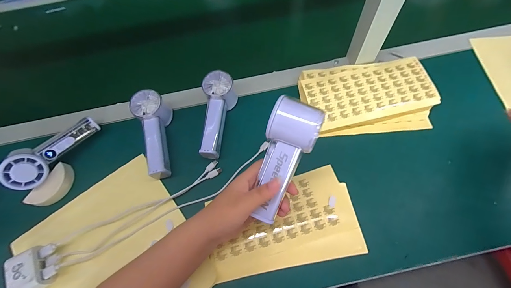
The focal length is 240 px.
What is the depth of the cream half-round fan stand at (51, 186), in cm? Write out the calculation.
Edge pixels: (69, 164), (29, 204)
Actual span ≈ 9.7 cm
Apparent span = sqrt((69 - 29)^2 + (204 - 164)^2) = 57 px
Depth = focal length * actual span / apparent span = 240 * 9.7 / 57 = 40.8 cm
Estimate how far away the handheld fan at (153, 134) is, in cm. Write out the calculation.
Edge pixels: (145, 89), (170, 175)
Actual span ≈ 16.0 cm
Apparent span = sqrt((170 - 145)^2 + (175 - 89)^2) = 90 px
Depth = focal length * actual span / apparent span = 240 * 16.0 / 90 = 42.7 cm
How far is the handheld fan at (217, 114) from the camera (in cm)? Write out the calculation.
Edge pixels: (220, 70), (216, 159)
Actual span ≈ 16.0 cm
Apparent span = sqrt((220 - 216)^2 + (159 - 70)^2) = 89 px
Depth = focal length * actual span / apparent span = 240 * 16.0 / 89 = 43.1 cm
